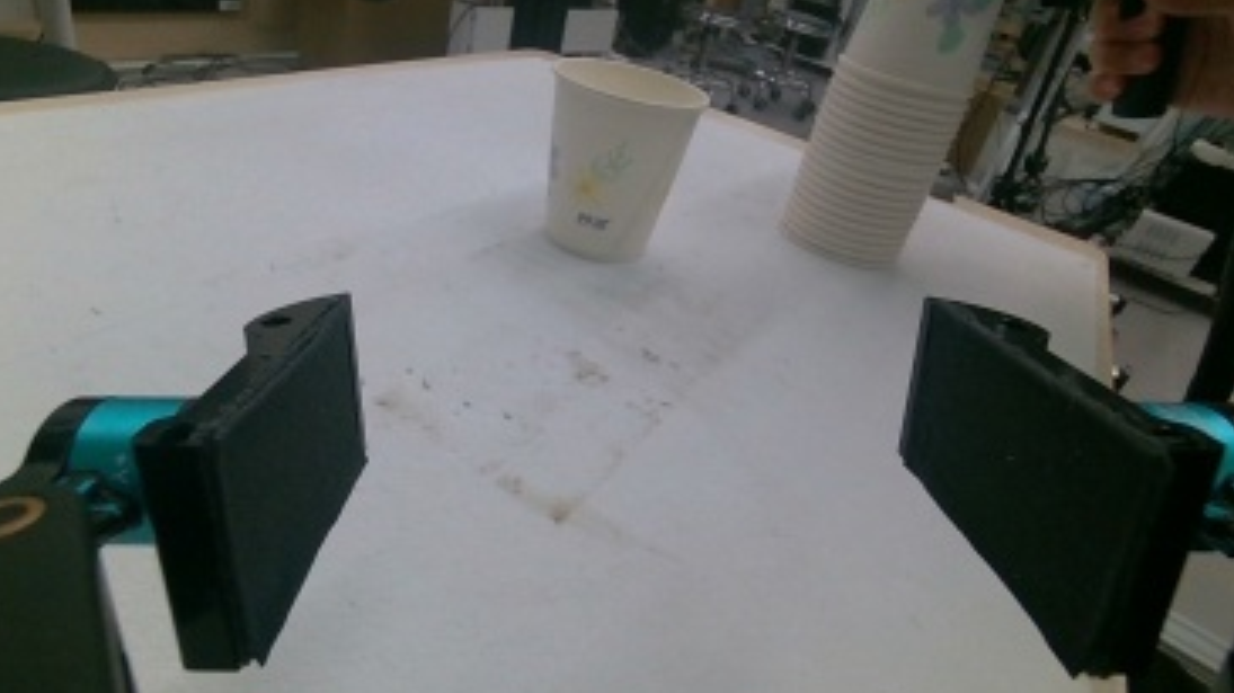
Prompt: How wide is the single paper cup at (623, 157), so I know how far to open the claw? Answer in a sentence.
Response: A grasp on the single paper cup at (623, 157) requires a jaw opening of about 57 mm.

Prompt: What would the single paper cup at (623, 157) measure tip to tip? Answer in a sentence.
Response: The span of the single paper cup at (623, 157) along its longest direction is 101 mm.

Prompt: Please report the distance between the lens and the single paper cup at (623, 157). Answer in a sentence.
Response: In this image, the depth of the single paper cup at (623, 157) is roughly 324 mm.

